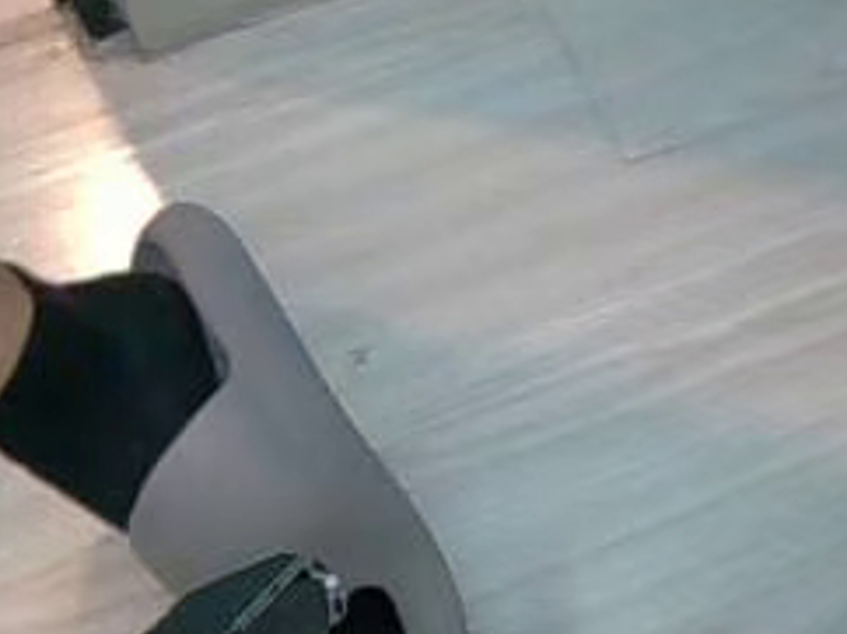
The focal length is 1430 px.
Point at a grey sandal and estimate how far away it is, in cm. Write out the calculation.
Position in the image: (271, 474)
Edge pixels: (161, 578), (366, 443)
Apparent span = sqrt((366 - 161)^2 + (578 - 443)^2) = 245 px
Actual span ≈ 9.3 cm
Distance = focal length * actual span / apparent span = 1430 * 9.3 / 245 = 54.3 cm
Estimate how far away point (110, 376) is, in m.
0.556
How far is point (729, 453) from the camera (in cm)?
65.9
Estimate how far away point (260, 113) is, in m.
0.742
